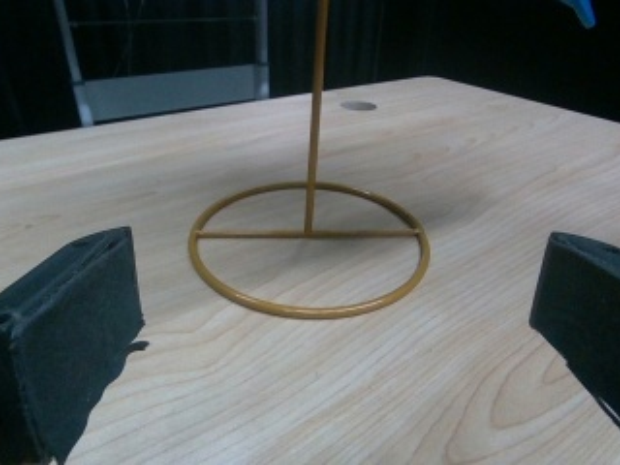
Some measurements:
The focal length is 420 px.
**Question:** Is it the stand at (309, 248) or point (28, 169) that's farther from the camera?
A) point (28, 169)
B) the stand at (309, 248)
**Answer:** A)

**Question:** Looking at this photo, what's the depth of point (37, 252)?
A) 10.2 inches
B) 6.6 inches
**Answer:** A)

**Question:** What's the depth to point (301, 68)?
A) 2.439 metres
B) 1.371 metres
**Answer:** A)

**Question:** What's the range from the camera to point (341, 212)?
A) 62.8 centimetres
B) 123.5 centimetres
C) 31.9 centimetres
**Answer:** C)

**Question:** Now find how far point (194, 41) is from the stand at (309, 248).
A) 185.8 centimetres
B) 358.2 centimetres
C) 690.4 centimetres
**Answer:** A)

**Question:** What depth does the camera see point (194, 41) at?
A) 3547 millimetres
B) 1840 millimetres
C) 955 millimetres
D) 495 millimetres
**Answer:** B)

